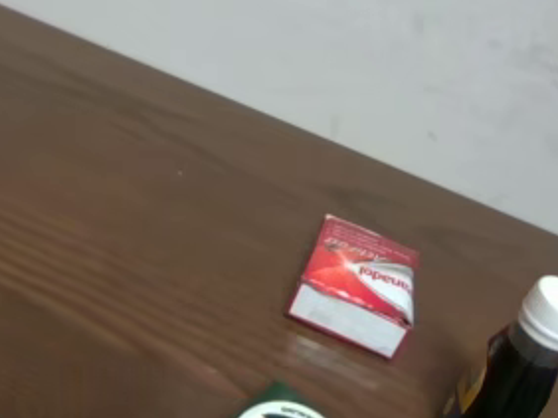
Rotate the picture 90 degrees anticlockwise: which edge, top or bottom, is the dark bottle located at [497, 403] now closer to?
Top.

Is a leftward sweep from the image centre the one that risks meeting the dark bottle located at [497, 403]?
No.

